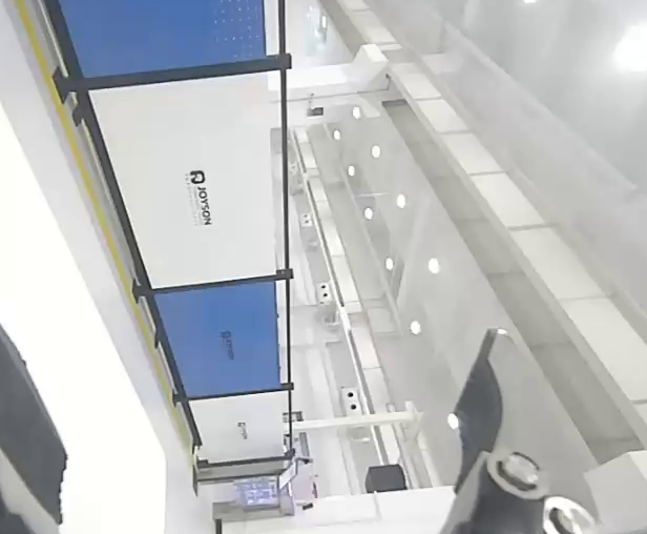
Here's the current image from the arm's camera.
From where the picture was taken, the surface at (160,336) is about 3.08 meters away.
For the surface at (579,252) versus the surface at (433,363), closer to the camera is the surface at (579,252).
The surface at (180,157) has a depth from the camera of 2.33 meters.
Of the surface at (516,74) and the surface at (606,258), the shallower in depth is the surface at (606,258).
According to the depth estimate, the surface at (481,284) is 4.76 meters from the camera.
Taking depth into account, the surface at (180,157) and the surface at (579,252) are 3.11 meters apart.
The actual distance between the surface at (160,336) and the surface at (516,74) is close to 3.65 meters.
